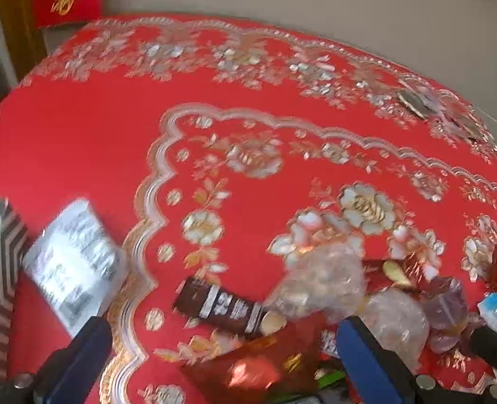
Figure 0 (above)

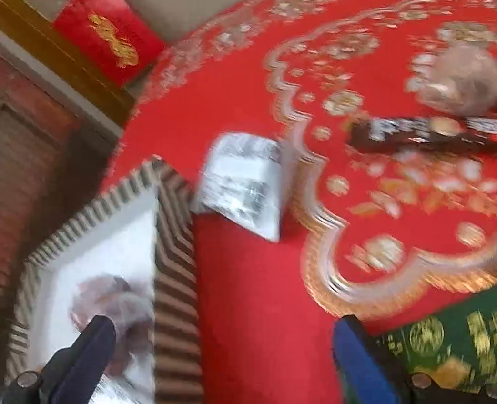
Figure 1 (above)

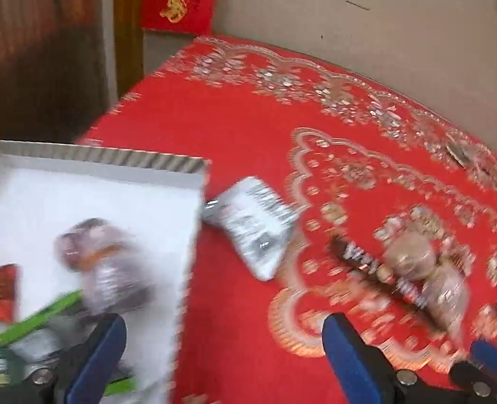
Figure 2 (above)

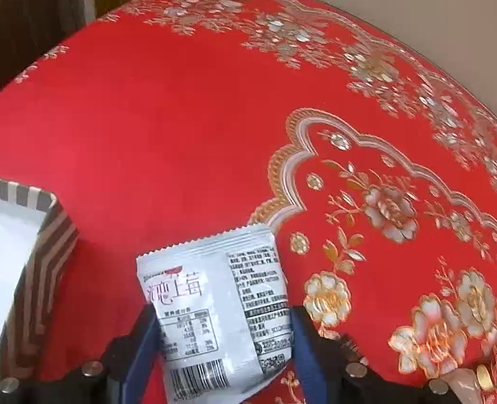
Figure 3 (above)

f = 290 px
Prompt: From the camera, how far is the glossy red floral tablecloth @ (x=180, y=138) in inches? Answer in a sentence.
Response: The depth is 6.6 inches.

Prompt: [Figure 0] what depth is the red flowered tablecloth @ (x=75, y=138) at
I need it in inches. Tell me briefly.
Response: 8.9 inches from the camera.

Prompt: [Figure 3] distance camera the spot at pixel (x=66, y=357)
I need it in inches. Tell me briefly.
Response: Close to 3.8 inches.

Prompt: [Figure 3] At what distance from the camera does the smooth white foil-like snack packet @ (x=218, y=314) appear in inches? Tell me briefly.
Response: About 4.1 inches from the camera.

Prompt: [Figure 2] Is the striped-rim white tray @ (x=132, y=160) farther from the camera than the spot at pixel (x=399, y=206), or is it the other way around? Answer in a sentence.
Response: The farther one is the spot at pixel (x=399, y=206).

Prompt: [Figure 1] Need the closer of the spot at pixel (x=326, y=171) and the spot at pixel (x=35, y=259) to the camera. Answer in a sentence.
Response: The spot at pixel (x=326, y=171) is closer.

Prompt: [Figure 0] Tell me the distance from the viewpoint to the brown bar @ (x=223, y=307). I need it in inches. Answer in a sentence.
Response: Its depth is about 6.2 inches.

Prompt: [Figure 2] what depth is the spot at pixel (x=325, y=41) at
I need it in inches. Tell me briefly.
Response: Depth: 22.0 inches.

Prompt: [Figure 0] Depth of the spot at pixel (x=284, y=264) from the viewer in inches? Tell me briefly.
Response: About 7.6 inches.

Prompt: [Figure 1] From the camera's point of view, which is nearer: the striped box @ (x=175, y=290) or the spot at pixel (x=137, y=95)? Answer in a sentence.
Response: It looks like the striped box @ (x=175, y=290) is nearer.

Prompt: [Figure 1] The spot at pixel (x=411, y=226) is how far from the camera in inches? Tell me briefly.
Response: Roughly 4.8 inches from the viewpoint.

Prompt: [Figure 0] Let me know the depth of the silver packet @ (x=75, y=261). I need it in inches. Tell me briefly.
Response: Depth: 5.6 inches.

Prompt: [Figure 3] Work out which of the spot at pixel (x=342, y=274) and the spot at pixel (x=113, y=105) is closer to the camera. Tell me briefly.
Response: Should be the spot at pixel (x=342, y=274).

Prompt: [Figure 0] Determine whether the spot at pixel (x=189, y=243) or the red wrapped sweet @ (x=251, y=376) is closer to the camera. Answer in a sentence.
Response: The red wrapped sweet @ (x=251, y=376) is in front.

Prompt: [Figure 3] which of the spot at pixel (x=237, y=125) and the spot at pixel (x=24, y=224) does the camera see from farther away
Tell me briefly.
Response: The spot at pixel (x=237, y=125), by depth.

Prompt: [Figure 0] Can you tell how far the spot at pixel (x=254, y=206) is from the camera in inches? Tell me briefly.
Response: Close to 8.5 inches.

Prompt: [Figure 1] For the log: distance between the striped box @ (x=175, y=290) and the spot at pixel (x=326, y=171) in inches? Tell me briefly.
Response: 4.2 inches or so.

